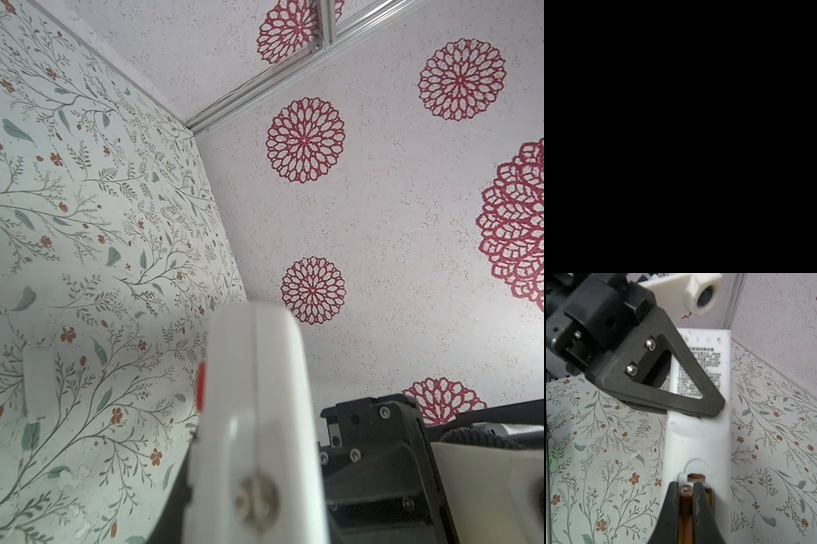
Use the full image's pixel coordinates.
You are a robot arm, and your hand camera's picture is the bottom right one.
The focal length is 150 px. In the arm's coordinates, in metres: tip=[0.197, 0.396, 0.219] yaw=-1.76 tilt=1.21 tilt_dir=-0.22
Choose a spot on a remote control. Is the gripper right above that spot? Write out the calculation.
Remote control: at (696, 441)
Spot straight below the gripper: (684, 490)
Gap right in the image ≈ 0.008 m
Gap up in the image ≈ 0.026 m
Image right, in the arm's axes = (cos(yaw), sin(yaw)) = (cos(-1.76), sin(-1.76)) = (-0.188, -0.982)
Image up, in the arm's axes = (-sin(yaw), cos(yaw)) = (0.982, -0.188)
Move = gap right × image right + gap up × image up = 0.008 × (-0.188, -0.982) + 0.026 × (0.982, -0.188) = (0.024, -0.013) m
Goal = tip + move = (0.197, 0.396) + (0.024, -0.013) = (0.221, 0.383) m
Length of the move = √(0.024² + (-0.013)²) = 0.027 m
Lined up (within 0.02 m)? 0.027 ≥ 0.02, so no
